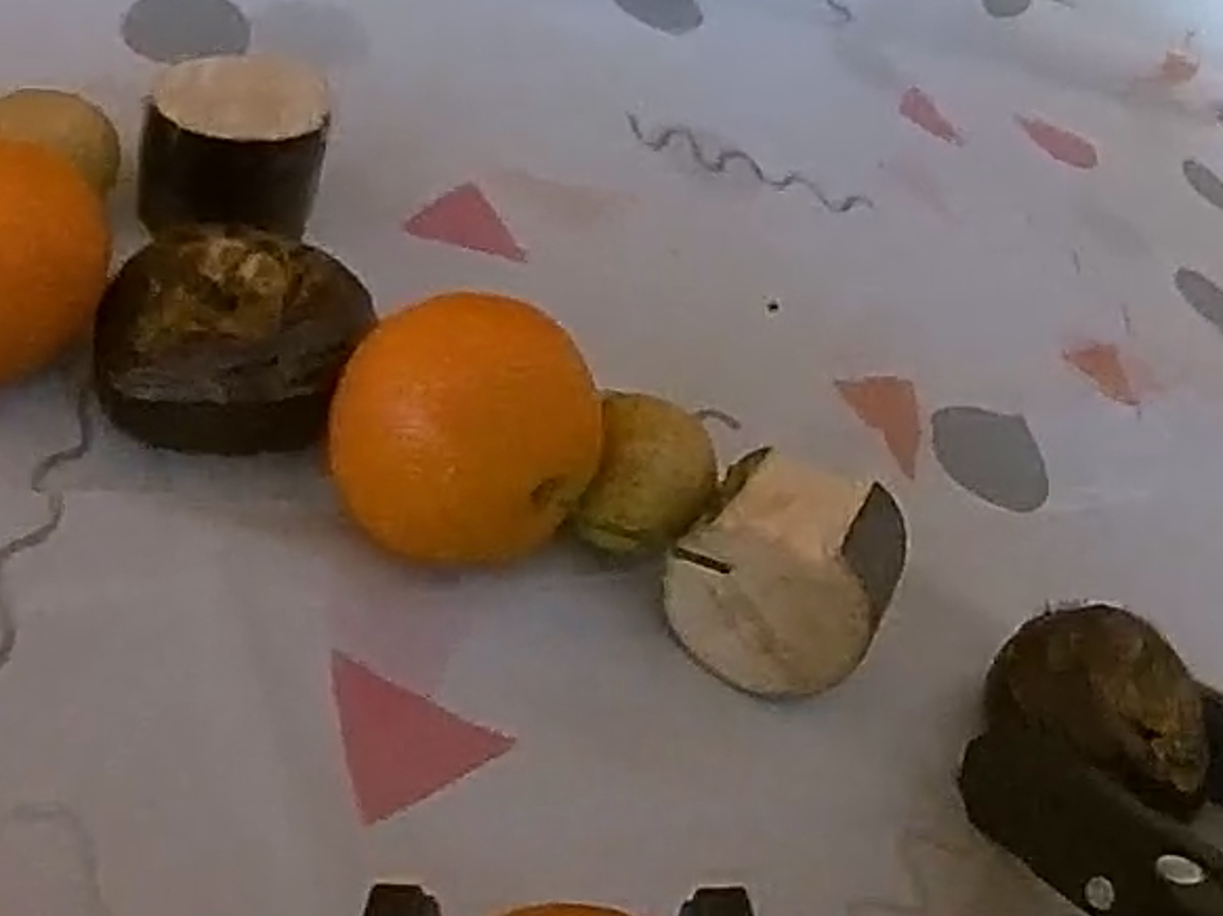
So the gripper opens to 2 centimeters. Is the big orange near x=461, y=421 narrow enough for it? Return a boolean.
false
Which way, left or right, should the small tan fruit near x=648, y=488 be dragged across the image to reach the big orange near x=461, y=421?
left
